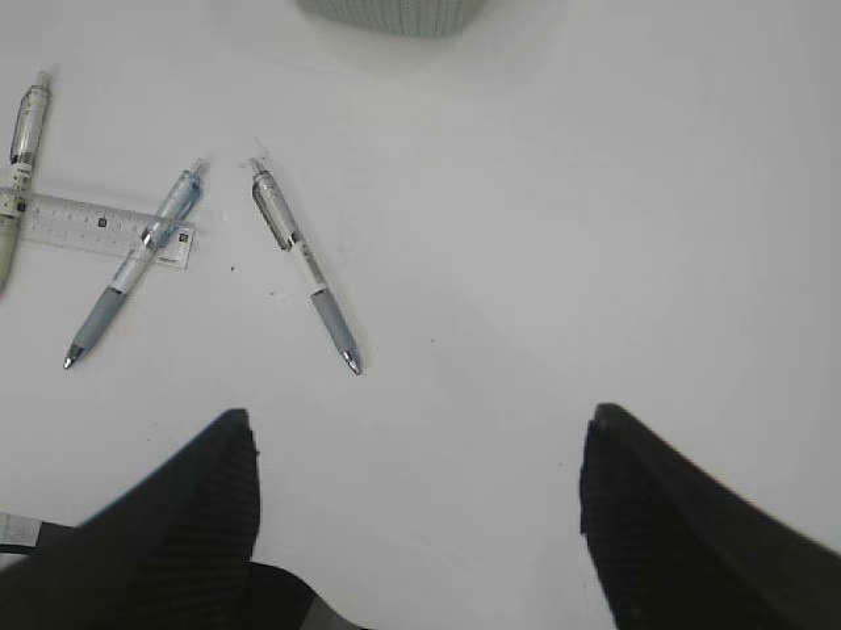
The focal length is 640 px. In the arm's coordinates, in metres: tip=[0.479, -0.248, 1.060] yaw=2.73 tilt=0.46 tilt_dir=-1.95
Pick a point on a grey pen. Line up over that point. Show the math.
Grey pen: pixel (267, 196)
Where the gripper would land: (414, 347)
Error right in the picture ≈ -0.090 m
Error up in the picture ≈ 0.094 m
Picture right, in the arm's axes = (cos(yaw), sin(yaw)) = (cos(2.73), sin(2.73)) = (-0.916, 0.400)
Picture up, in the arm's axes = (-sin(yaw), cos(yaw)) = (-0.400, -0.916)
Move = error right × picture right + error up × picture up = -0.090 × (-0.916, 0.400) + 0.094 × (-0.400, -0.916) = (0.045, -0.122) m
New position = tip + move = (0.479, -0.248) + (0.045, -0.122) = (0.524, -0.370) m
Length of the move = √(0.045² + (-0.122)²) = 0.130 m
Lined up before moving (within 0.02 m)? 0.130 ≥ 0.02, so no
